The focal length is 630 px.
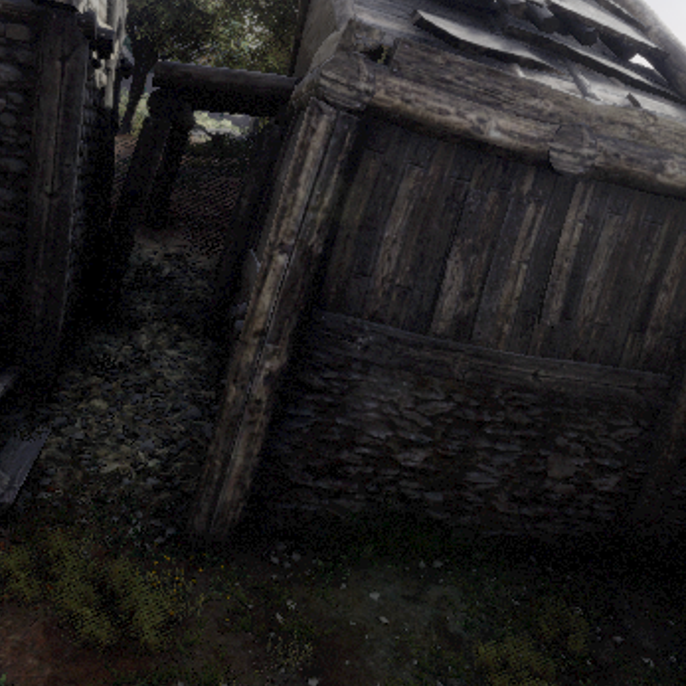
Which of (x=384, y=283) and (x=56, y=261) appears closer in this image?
(x=384, y=283)

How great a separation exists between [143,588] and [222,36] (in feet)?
62.1

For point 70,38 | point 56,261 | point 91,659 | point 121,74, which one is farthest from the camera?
point 121,74

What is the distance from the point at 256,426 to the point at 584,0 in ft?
24.7

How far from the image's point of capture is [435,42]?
21.7 feet

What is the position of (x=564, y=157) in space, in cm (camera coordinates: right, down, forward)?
(236, -199, 651)

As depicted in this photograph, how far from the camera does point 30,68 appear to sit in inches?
290

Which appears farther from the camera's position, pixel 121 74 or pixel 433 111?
pixel 121 74

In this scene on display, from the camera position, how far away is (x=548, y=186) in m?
6.69

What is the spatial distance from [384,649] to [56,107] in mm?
6910

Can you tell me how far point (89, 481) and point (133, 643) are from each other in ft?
7.13

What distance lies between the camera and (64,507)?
22.3 feet

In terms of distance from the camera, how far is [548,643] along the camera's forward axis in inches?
254

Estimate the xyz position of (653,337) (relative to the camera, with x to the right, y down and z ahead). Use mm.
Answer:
(3659, -102, 7394)

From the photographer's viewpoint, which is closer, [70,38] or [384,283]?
[384,283]

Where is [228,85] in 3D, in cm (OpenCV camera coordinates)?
(-188, -427, 1012)

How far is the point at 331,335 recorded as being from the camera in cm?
662

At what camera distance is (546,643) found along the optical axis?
6471mm

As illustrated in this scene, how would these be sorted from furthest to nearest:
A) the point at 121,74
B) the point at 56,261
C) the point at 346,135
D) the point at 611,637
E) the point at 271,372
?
the point at 121,74 > the point at 56,261 > the point at 611,637 > the point at 271,372 > the point at 346,135

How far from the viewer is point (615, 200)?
271 inches

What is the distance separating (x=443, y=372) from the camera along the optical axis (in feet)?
22.7

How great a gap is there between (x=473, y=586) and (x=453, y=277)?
10.8 ft

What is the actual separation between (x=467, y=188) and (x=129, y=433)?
5108 mm
